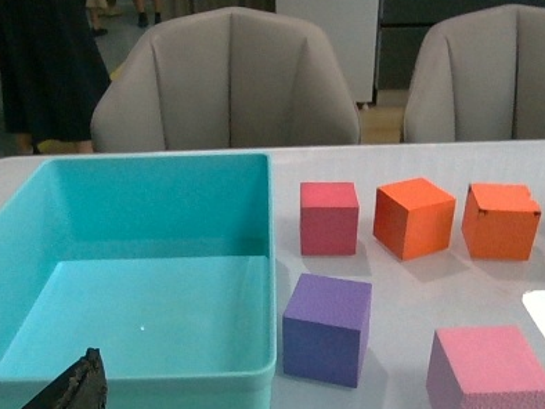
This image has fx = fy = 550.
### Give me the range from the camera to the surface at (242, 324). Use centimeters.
49.4 cm.

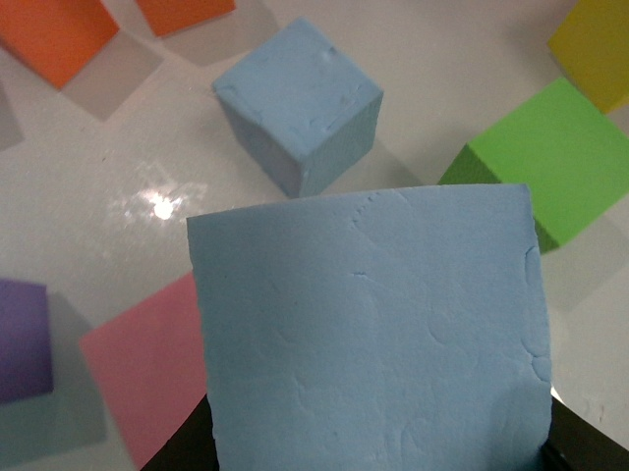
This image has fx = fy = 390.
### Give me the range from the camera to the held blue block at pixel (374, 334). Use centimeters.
6.3 cm.

